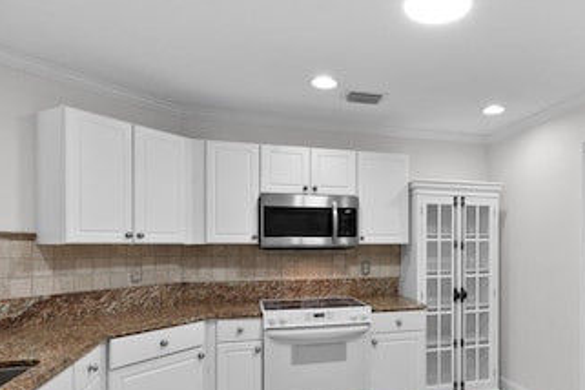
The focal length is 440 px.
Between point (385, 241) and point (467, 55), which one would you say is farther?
point (385, 241)

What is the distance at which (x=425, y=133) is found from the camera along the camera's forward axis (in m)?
4.09

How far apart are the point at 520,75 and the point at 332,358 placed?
2.28 metres

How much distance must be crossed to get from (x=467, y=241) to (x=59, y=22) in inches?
123

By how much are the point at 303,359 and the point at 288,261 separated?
971 mm

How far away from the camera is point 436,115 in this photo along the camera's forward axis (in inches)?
142

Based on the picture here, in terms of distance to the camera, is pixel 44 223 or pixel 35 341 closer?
pixel 35 341

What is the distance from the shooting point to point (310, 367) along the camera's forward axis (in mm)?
3011

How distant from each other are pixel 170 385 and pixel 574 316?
277 centimetres

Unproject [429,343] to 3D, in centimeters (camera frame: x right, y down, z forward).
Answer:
(120, 129, 351)

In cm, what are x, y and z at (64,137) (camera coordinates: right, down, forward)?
(-121, -28, 283)

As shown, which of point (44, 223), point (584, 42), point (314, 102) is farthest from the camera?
point (314, 102)

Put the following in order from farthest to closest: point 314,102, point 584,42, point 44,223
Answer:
1. point 314,102
2. point 44,223
3. point 584,42

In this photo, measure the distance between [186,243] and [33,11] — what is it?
5.18 feet

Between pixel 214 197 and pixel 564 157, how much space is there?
265 cm

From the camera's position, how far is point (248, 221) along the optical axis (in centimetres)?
351

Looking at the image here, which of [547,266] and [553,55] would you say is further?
[547,266]

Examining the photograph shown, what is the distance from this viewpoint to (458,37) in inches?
88.8

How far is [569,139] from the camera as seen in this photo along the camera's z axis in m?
3.02

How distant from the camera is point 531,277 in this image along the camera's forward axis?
10.8 feet

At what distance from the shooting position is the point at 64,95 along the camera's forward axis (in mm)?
3176

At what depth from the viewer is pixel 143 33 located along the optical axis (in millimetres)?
2566

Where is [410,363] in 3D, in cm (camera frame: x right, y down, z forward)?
(94, 133, 320)
